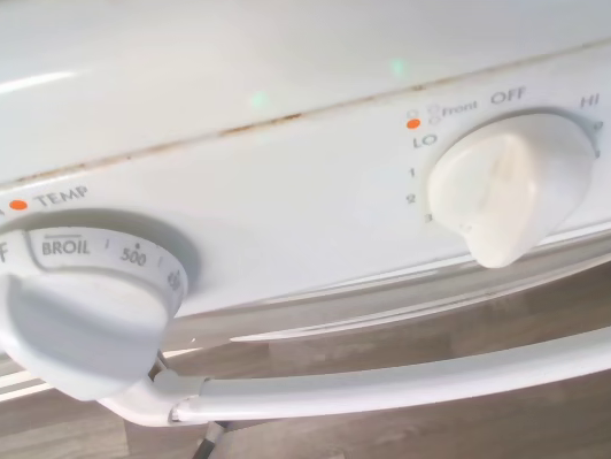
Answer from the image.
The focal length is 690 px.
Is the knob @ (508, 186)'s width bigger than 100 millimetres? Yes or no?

no

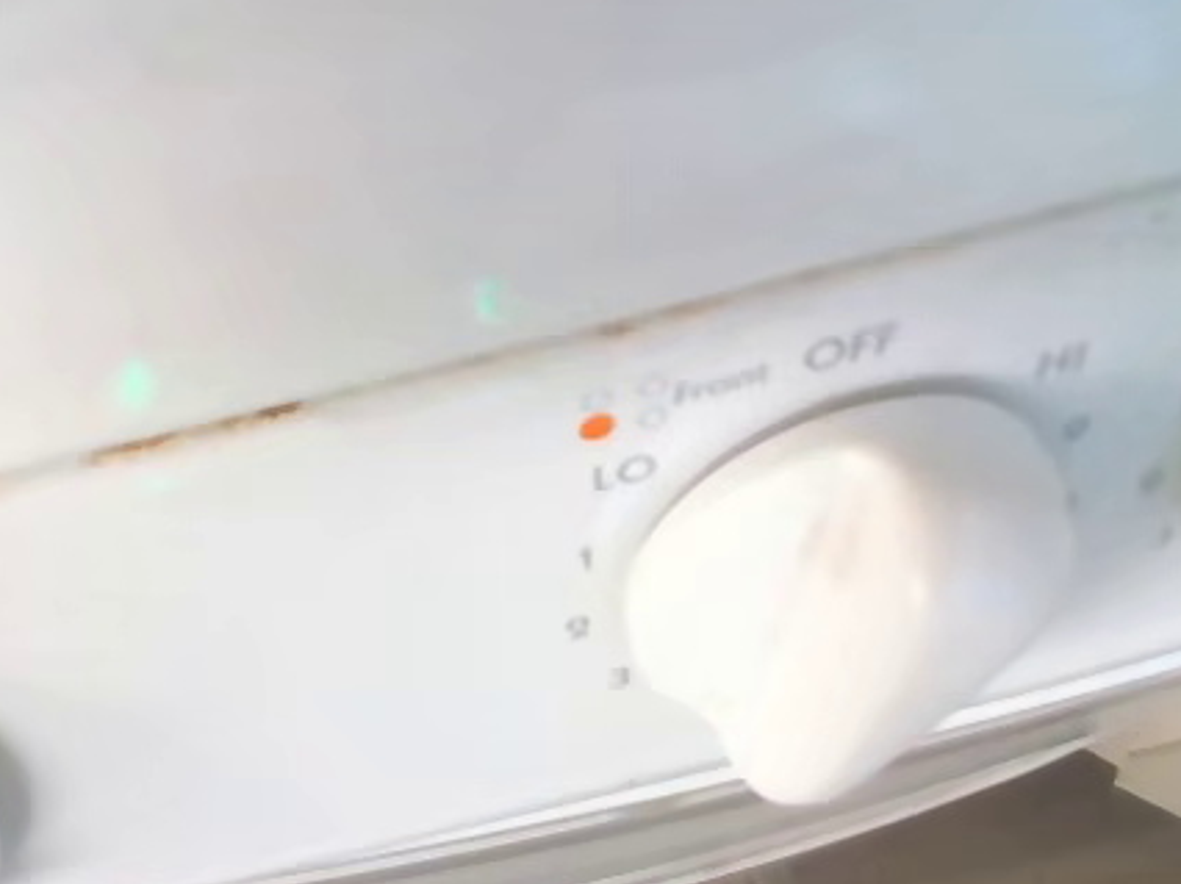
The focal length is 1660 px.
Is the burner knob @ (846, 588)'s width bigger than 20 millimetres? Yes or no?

yes

